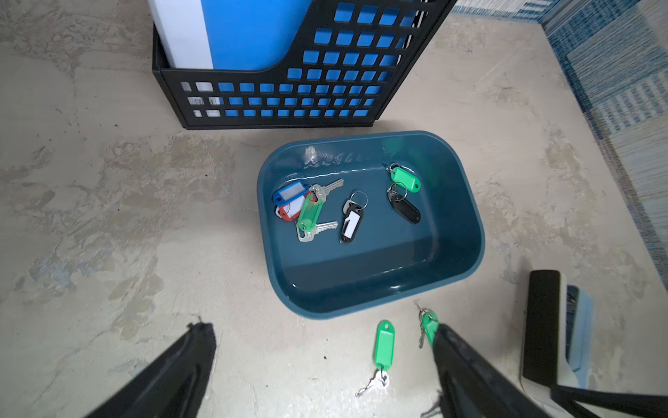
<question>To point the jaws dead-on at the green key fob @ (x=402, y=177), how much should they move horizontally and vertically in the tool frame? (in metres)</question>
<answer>0.111 to the right; 0.032 down</answer>
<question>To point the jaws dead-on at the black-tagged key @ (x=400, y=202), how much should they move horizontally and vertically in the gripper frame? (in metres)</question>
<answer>0.105 to the right; 0.057 down</answer>
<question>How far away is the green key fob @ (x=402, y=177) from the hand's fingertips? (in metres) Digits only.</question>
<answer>0.274</answer>
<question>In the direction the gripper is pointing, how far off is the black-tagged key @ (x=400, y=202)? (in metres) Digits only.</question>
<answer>0.225</answer>
